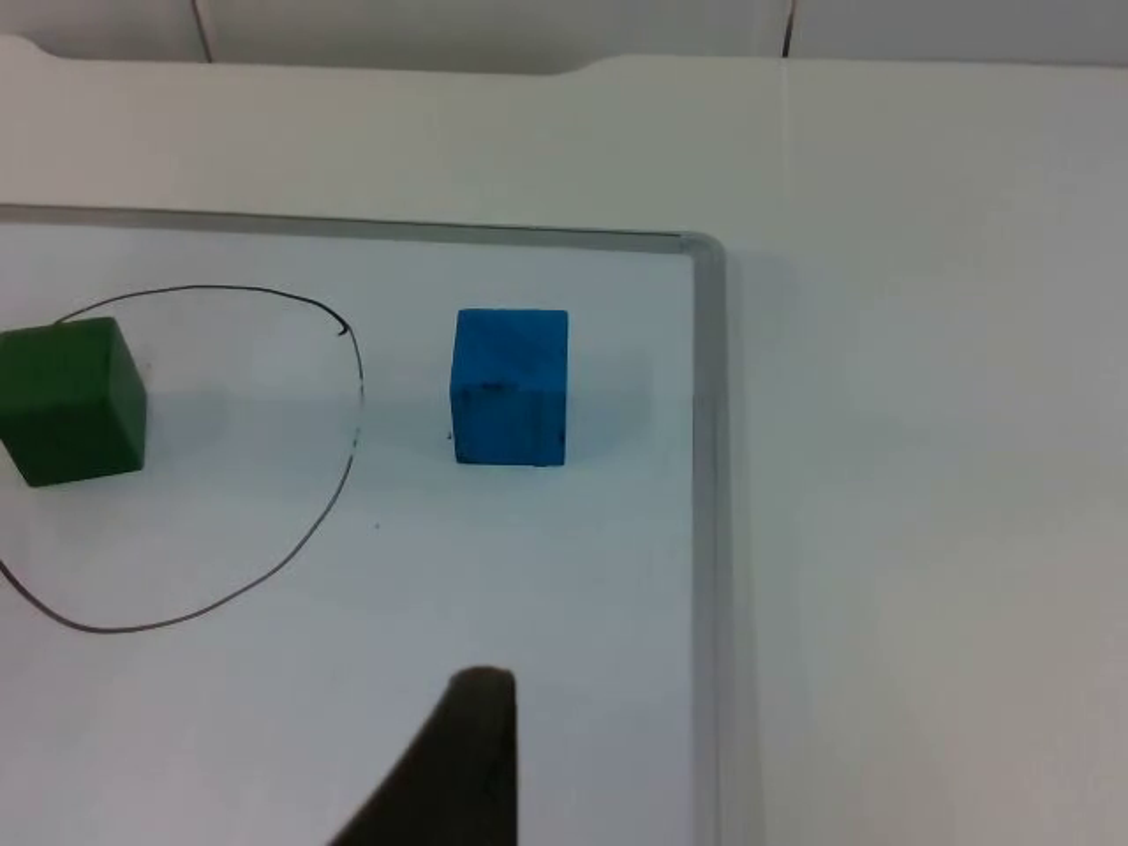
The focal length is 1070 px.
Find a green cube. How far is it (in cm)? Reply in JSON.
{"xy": [73, 392], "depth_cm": 43.6}
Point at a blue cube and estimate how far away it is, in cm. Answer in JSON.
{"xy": [512, 353], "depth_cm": 45.0}
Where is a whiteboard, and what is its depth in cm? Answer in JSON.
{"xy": [244, 723], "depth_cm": 39.5}
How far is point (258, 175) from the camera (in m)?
0.628
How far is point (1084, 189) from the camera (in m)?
0.612
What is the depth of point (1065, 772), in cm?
38.2
